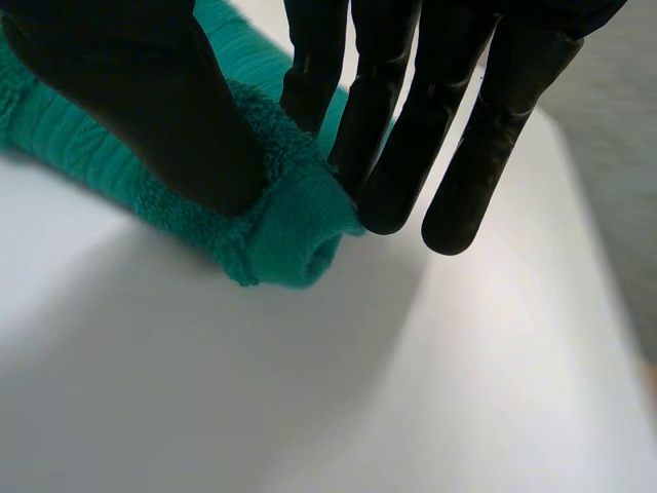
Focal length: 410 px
Q: Range to the spot at column 648, row 315?
A: approximately 71.7 cm
Q: Give me the range from the camera to the spot at column 609, row 259.
A: approximately 68.6 cm
Q: Has the spot at column 625, row 277 got more than 50 cm of space between it and the camera? (yes/no)
A: yes
Q: Camera distance of the spot at column 639, row 99?
A: approximately 55.5 cm
Q: Find the depth of the spot at column 650, row 141.
A: approximately 57.6 cm
Q: What's the depth of the spot at column 622, row 123 in this frame?
A: approximately 57.7 cm
